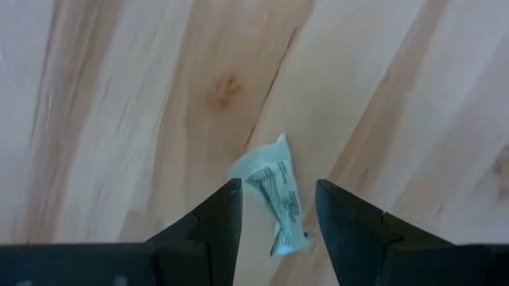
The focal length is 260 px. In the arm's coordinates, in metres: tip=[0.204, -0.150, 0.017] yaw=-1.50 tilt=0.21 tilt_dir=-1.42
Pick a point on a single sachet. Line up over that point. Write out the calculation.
Single sachet: pixel (275, 205)
Going straight down, the gripper lands at: (271, 175)
Error right in the image: about 0.002 m
Error up in the image: about -0.017 m
Image right, in the arm's axes = (cos(yaw), sin(yaw)) = (cos(-1.50), sin(-1.50)) = (0.071, -0.997)
Image up, in the arm's axes = (-sin(yaw), cos(yaw)) = (0.997, 0.071)
Move = error right * image right + error up * image up = 0.002 * (0.071, -0.997) + (-0.017) * (0.997, 0.071) = (-0.017, -0.003) m
Target = tip + move = (0.204, -0.150) + (-0.017, -0.003) = (0.187, -0.153) m
Distance to move = sqrt((-0.017)^2 + (-0.003)^2) = 0.017 m
Lined up before the move (within 0.02 m)? 0.017 < 0.02, so yes
